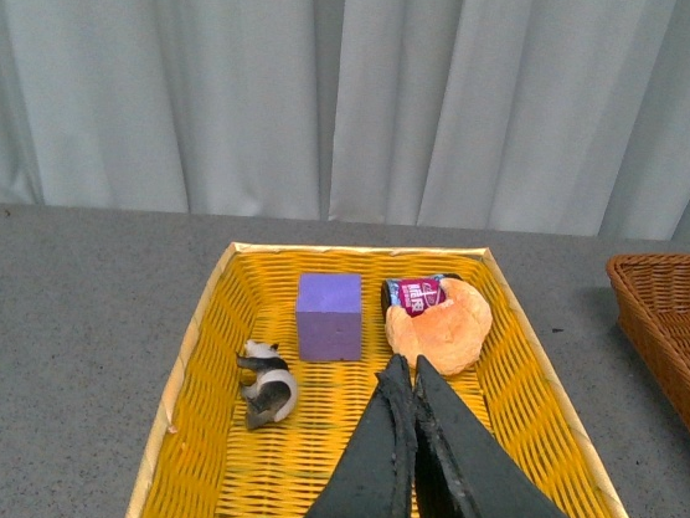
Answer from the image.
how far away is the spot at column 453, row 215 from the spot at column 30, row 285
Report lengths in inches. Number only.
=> 20.4
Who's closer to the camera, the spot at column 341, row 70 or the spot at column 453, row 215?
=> spot at column 341, row 70
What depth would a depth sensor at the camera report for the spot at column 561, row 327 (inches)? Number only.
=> 20.5
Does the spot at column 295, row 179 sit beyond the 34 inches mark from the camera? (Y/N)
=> N
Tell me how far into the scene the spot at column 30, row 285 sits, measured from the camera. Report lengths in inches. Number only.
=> 21.3
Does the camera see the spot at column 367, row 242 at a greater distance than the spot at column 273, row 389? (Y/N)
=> Y
